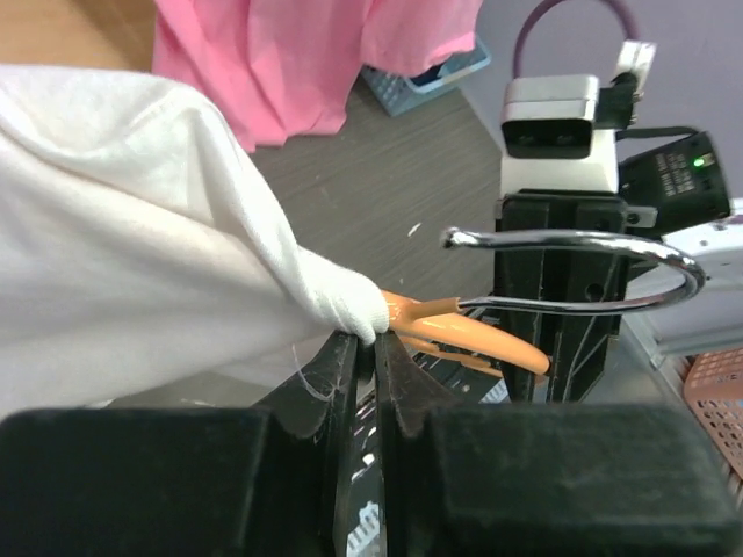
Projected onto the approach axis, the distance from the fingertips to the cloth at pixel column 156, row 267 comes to 0.9 cm.
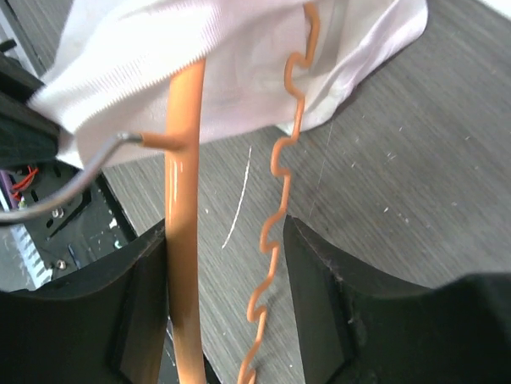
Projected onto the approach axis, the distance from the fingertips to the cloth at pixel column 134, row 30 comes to 1.5 cm.
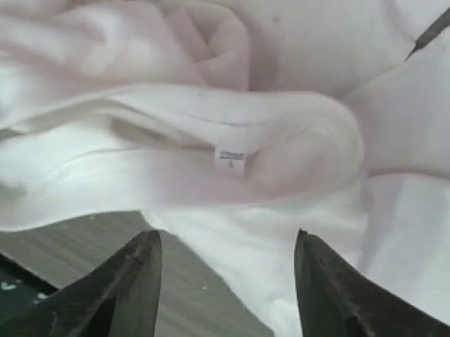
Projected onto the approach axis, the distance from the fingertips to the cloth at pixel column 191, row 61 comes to 11.6 cm.
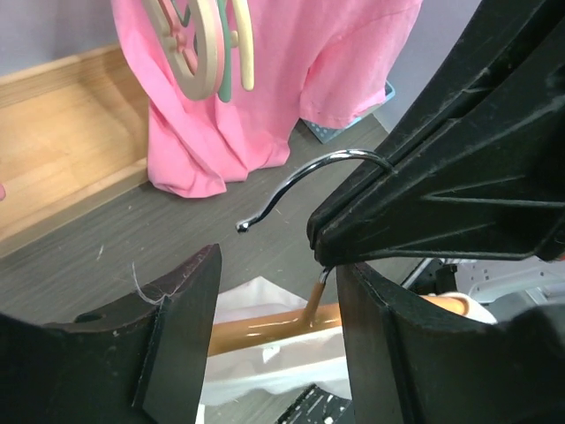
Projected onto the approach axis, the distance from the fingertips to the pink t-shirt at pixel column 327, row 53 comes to 42.1 cm.
